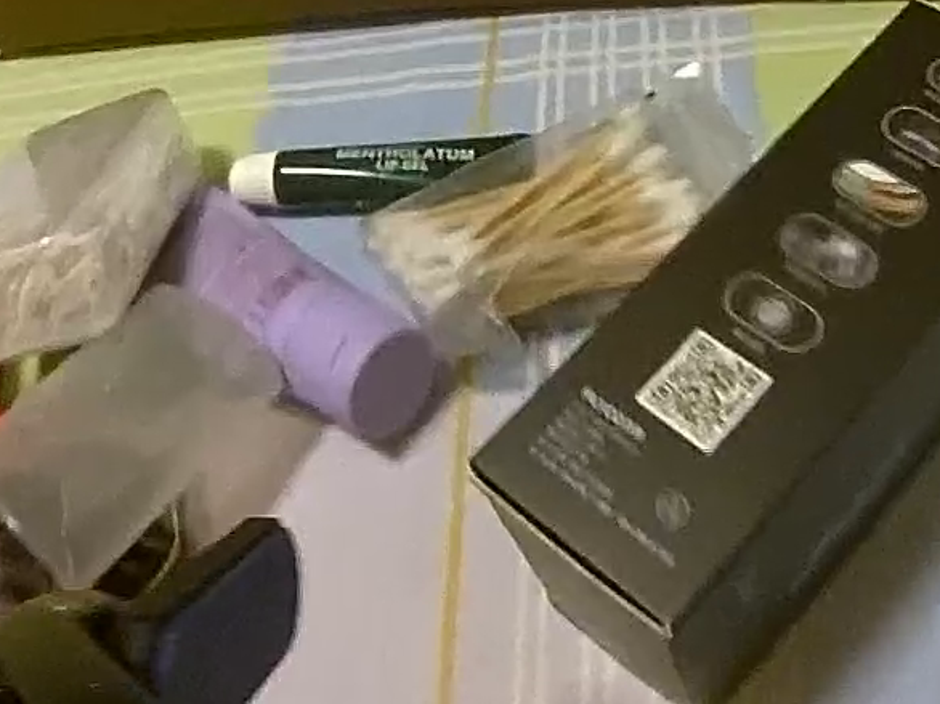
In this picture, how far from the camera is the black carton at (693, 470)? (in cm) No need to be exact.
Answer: 18 cm.
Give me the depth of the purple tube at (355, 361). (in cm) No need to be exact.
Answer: 26 cm.
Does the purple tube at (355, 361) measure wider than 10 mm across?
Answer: Yes.
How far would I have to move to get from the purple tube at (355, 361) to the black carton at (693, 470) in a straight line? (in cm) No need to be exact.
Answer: 11 cm.
